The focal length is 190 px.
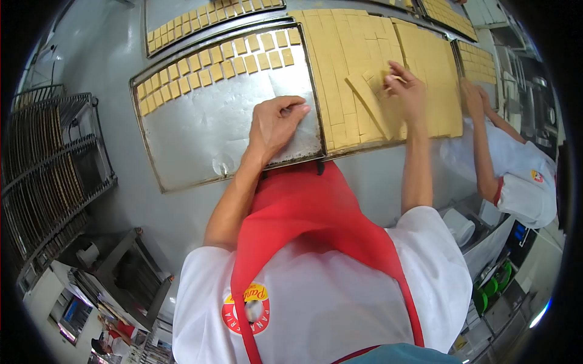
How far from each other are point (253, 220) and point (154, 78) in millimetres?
415

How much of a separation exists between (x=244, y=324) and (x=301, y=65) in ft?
1.48

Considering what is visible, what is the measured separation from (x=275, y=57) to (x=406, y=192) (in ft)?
1.42

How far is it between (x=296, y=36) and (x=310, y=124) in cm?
20.5

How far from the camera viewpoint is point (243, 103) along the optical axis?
1.210 ft

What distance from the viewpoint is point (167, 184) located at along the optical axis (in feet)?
1.38

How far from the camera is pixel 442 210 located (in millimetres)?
1579

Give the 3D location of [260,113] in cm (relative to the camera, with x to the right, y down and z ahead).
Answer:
(-4.0, -12.3, 28.9)

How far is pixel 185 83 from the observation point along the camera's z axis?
331 millimetres

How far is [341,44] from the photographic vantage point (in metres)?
0.36

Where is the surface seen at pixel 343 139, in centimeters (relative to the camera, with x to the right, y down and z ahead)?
(15.2, -12.7, 45.8)

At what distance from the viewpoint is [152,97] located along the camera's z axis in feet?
1.08

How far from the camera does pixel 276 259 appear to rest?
0.22m

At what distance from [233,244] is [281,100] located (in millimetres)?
271

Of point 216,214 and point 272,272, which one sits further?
point 216,214

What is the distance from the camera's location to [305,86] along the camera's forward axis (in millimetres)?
359

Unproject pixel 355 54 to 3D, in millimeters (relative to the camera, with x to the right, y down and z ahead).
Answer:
(184, -350, 369)

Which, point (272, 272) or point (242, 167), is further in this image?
point (242, 167)

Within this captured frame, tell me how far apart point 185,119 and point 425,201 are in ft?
1.93

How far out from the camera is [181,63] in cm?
30.6
